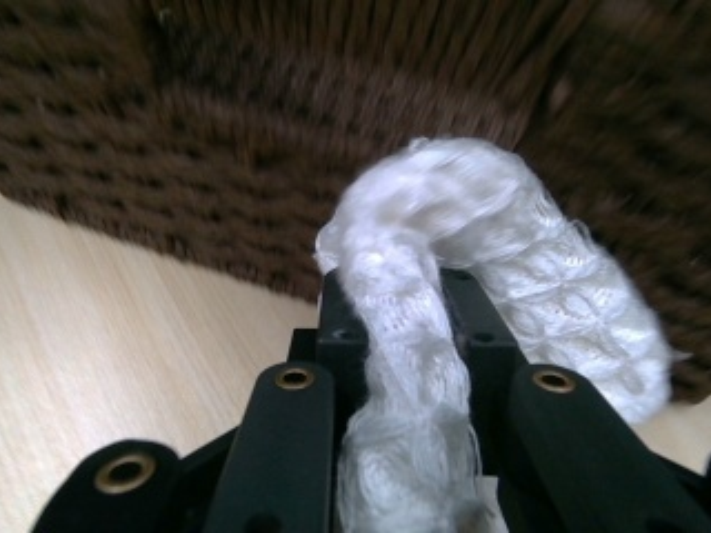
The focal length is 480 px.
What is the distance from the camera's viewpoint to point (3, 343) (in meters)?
0.149

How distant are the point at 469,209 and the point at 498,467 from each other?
41mm

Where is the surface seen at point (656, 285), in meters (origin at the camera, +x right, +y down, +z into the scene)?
(0.056, 0.004, 0.091)

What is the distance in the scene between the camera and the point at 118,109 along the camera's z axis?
12.0 cm

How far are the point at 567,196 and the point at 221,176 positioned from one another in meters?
0.086

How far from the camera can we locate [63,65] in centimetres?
11.3

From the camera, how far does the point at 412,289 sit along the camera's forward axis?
0.082 metres

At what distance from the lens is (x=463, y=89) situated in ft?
0.278

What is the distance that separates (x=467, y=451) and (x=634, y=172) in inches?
2.34

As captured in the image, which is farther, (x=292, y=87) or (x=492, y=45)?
(x=292, y=87)

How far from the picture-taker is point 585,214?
82 mm

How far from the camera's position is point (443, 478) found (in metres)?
0.068

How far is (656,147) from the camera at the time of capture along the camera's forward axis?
0.275 feet

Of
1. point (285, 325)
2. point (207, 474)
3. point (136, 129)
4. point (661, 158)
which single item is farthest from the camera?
point (285, 325)

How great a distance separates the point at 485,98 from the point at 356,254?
36mm

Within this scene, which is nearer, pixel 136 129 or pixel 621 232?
pixel 621 232

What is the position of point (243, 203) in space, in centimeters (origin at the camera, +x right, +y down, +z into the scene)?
(-3.1, -1.8, 13.4)
